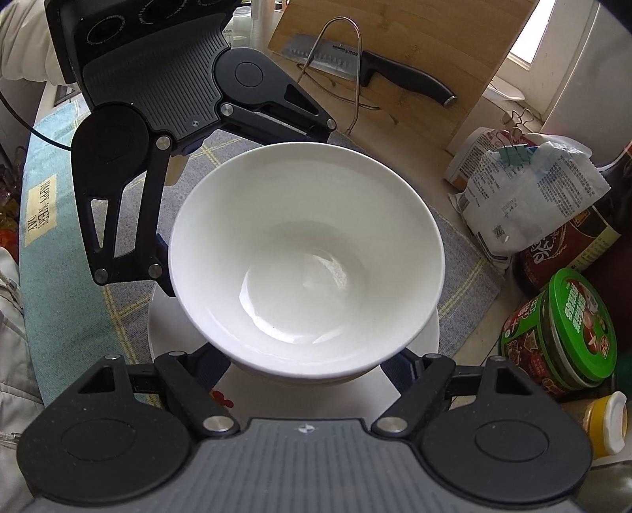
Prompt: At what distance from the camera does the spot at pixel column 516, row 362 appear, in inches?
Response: Somewhere near 7.3 inches.

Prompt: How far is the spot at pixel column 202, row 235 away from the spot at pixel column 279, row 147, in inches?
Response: About 2.1 inches.

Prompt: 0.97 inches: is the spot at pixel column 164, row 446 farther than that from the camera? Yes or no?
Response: Yes

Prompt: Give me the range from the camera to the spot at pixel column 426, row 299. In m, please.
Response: 0.099 metres or so.

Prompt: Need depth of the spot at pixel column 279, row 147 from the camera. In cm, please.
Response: Somewhere near 12.6 centimetres.

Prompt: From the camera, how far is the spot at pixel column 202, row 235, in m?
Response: About 0.115 metres from the camera.

